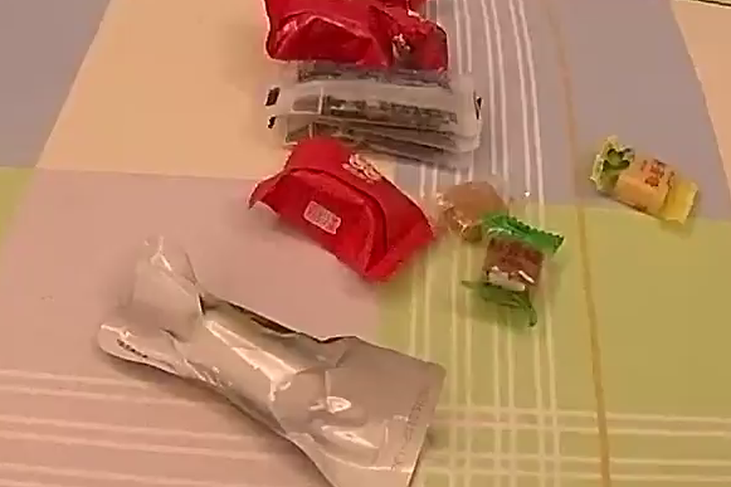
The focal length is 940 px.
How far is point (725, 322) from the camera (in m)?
0.36
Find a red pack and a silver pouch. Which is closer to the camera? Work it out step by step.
Red pack: pixel (340, 207), depth ≈ 34.1 cm
Silver pouch: pixel (276, 368), depth ≈ 29.0 cm
Depths: 29.0 < 34.1
Closer: silver pouch
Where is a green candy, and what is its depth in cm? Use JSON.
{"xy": [515, 266], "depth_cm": 34.2}
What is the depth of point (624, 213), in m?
0.39
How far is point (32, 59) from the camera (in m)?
0.40
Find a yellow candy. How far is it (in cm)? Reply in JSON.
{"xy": [643, 180], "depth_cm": 38.4}
